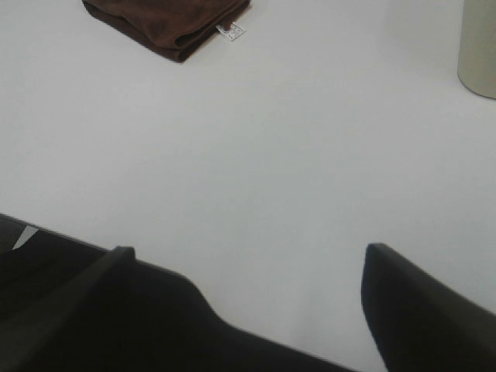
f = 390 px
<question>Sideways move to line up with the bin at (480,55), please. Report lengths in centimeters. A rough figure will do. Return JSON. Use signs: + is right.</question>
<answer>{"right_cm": 24}</answer>
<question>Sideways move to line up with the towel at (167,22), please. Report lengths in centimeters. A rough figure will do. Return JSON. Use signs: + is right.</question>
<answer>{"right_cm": -9}</answer>
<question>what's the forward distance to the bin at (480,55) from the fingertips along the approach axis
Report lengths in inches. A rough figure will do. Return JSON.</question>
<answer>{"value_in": 12}</answer>
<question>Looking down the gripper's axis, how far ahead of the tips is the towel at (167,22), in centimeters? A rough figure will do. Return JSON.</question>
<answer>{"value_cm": 42}</answer>
